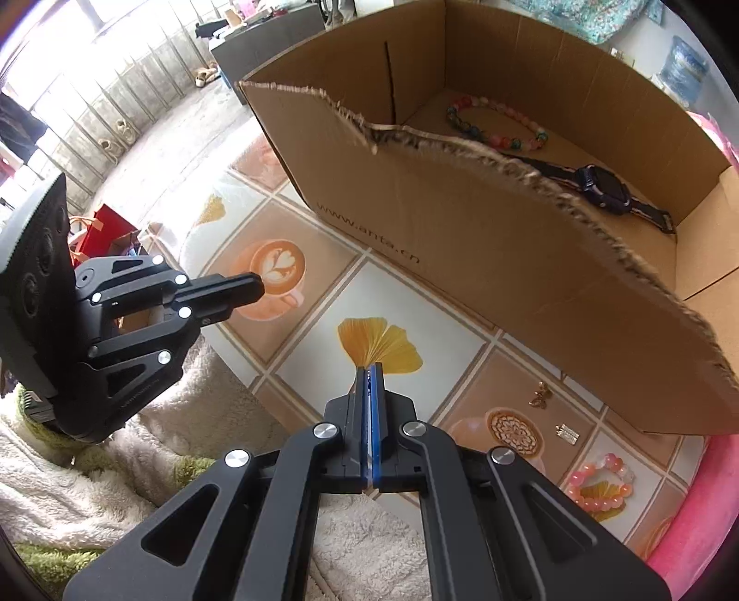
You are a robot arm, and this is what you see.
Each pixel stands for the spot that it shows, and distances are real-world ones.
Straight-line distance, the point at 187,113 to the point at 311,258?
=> 201.8 centimetres
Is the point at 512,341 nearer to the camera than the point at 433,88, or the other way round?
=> the point at 512,341
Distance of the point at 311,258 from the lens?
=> 18.8 centimetres
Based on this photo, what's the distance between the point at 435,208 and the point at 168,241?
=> 24.7 centimetres
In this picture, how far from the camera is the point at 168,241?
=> 21.8 centimetres
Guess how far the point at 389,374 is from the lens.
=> 15.8 centimetres
